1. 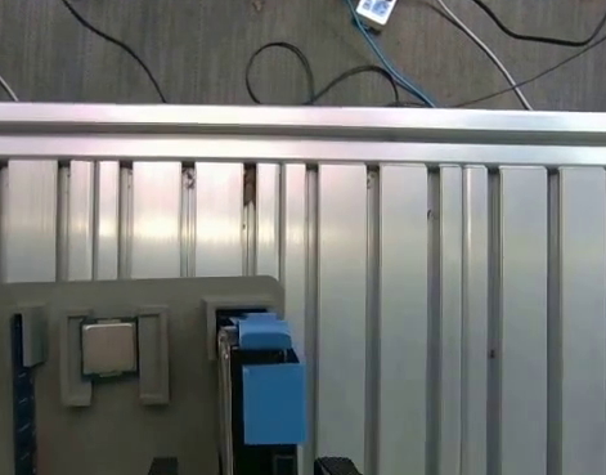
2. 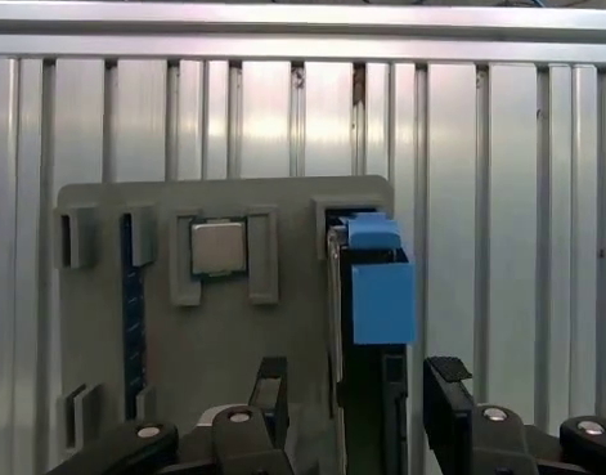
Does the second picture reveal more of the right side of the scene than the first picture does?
no
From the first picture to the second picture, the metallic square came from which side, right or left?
left
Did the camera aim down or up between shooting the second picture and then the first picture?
up
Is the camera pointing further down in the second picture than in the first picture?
yes
